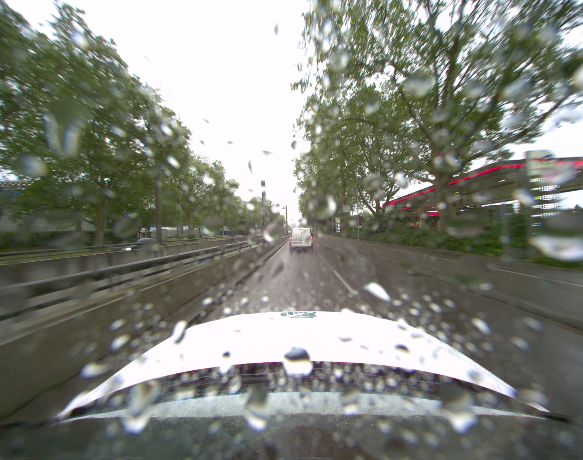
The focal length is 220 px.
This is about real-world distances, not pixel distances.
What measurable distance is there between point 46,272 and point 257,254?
27.7 ft

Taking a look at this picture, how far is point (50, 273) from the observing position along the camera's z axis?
8773 mm

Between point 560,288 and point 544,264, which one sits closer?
point 560,288

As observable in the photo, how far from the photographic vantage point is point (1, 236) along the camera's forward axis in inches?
1192

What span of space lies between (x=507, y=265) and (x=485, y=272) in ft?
4.64

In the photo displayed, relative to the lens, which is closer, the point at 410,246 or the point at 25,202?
the point at 410,246

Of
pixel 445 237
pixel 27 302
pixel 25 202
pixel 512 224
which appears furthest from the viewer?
pixel 25 202

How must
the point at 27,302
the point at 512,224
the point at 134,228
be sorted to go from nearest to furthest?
the point at 27,302, the point at 512,224, the point at 134,228

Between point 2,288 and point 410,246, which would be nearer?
point 2,288

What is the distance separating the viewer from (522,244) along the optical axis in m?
9.58

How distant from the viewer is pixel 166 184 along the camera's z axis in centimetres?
5271

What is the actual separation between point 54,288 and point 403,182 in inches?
1377

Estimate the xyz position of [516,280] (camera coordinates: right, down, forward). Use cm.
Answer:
(566, 131, 560)

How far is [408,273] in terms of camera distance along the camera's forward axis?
765 centimetres

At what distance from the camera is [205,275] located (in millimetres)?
5189

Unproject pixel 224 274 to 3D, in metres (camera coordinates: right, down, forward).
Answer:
(-2.08, 1.32, 6.39)

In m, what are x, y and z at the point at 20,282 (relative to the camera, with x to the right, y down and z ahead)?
(-9.89, 1.92, 7.83)

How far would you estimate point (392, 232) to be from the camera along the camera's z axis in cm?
2075

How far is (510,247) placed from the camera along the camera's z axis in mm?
9471

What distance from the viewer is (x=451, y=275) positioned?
21.2 feet

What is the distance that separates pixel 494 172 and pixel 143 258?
983 inches

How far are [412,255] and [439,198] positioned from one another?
256 inches

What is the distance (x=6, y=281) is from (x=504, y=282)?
15256 mm
